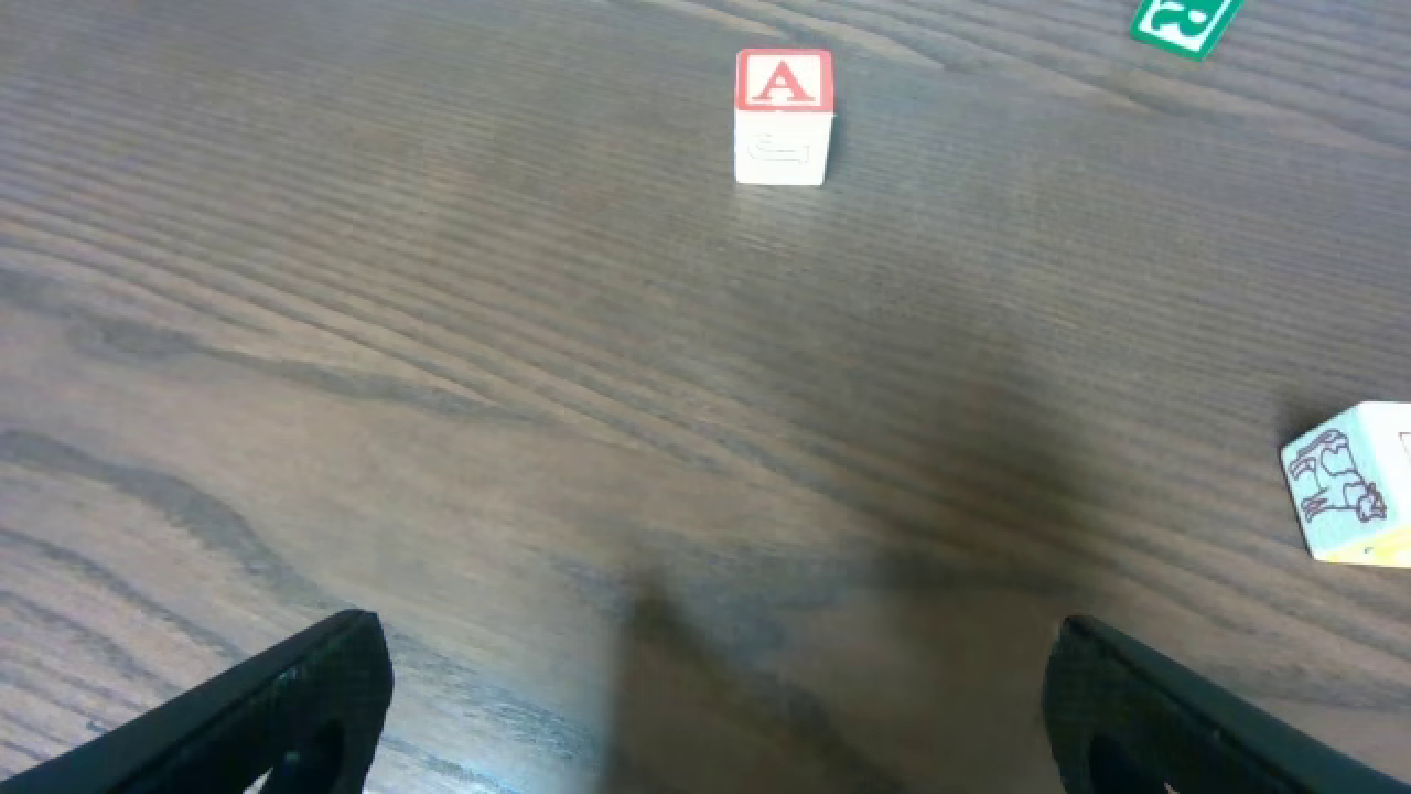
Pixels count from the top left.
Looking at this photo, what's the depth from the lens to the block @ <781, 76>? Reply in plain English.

Measured from the camera, the block @ <781, 76> is 0.22 m away.

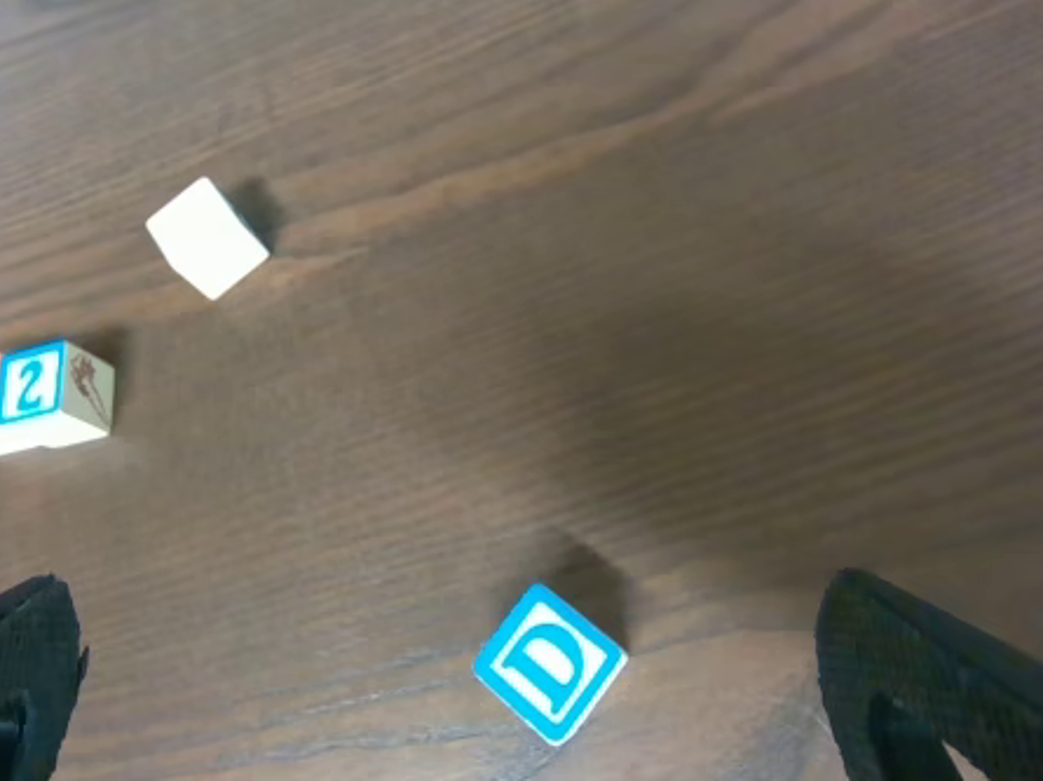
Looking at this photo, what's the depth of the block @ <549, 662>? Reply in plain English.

Measured from the camera, the block @ <549, 662> is 0.20 m away.

